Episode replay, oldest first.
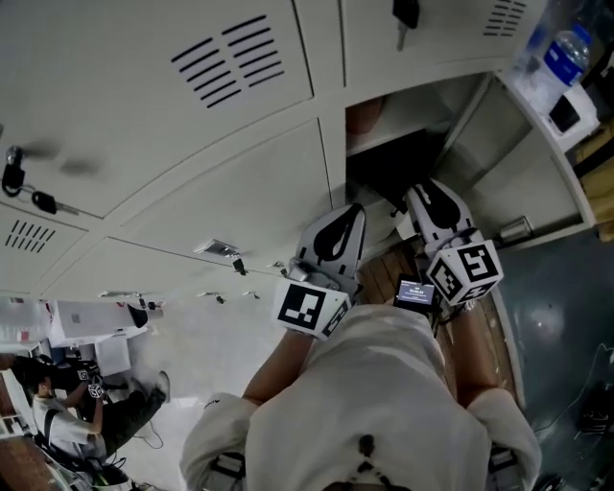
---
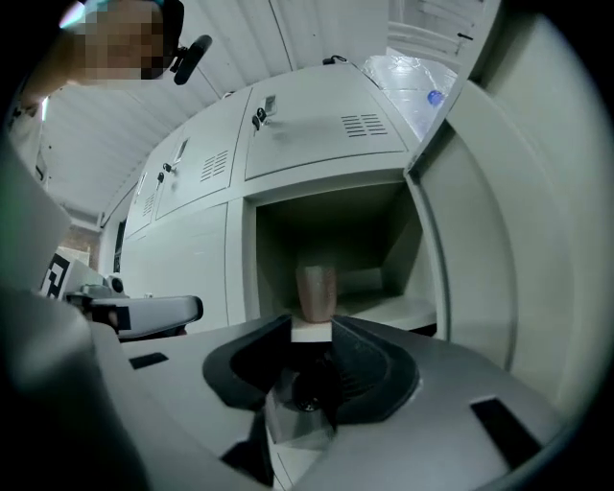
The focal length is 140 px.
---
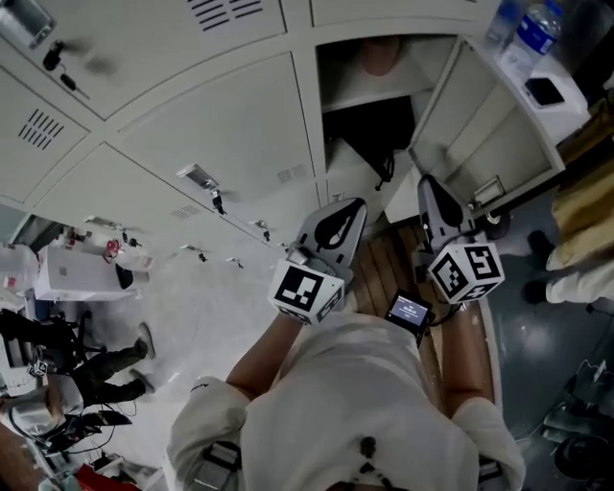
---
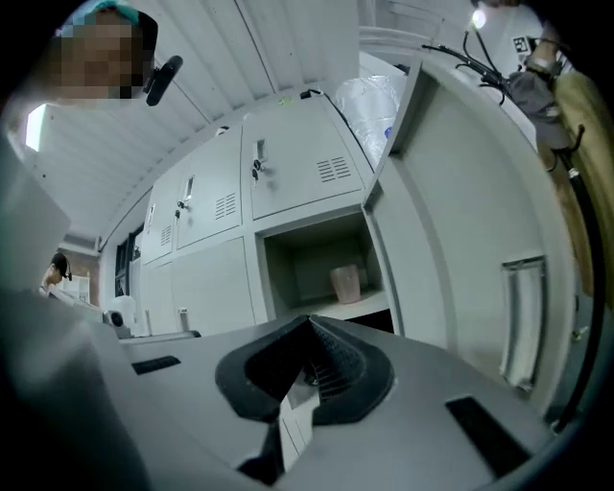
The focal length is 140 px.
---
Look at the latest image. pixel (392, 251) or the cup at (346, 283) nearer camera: pixel (392, 251)
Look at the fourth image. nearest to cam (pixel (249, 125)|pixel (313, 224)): pixel (313, 224)
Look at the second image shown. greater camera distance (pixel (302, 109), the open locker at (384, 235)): the open locker at (384, 235)
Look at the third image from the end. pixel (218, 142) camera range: 260 mm
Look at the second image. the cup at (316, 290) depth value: 239 mm
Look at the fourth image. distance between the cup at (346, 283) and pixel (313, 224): 177 mm
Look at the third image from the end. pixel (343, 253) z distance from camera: 560 mm
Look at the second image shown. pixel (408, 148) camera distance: 173 mm
